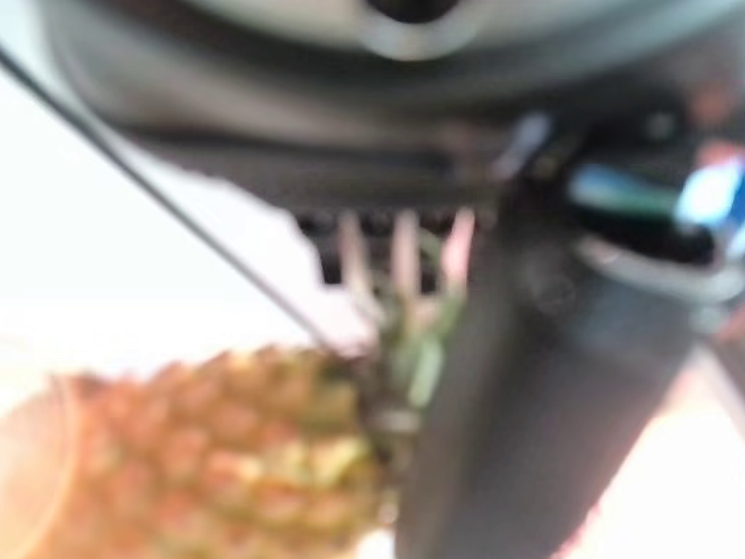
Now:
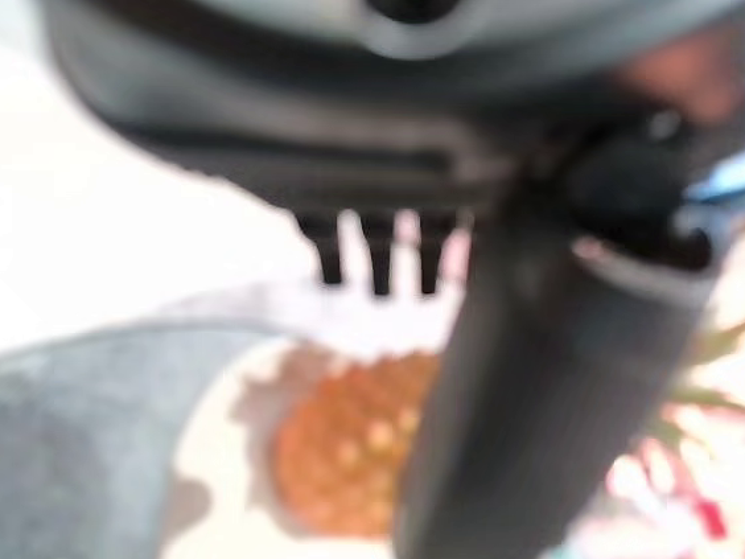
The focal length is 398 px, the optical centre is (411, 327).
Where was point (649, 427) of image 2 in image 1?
moved
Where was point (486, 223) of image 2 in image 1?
on the gripper
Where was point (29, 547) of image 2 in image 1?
out of view
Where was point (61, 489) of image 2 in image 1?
out of view
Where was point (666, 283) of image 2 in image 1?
on the gripper
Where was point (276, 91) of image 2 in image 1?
on the gripper
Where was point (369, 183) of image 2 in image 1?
on the gripper
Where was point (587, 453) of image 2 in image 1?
on the gripper
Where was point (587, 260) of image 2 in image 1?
on the gripper
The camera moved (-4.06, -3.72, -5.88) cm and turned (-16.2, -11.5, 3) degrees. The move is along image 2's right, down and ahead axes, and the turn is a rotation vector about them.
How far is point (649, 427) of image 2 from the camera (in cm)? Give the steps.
Match in image 1: it moved, so can't triangulate
Estimated depth ≈ 6.7 cm
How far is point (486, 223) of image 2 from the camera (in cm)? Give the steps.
Match in image 1: it moves with the camera, so can't triangulate
Estimated depth ≈ 6.5 cm
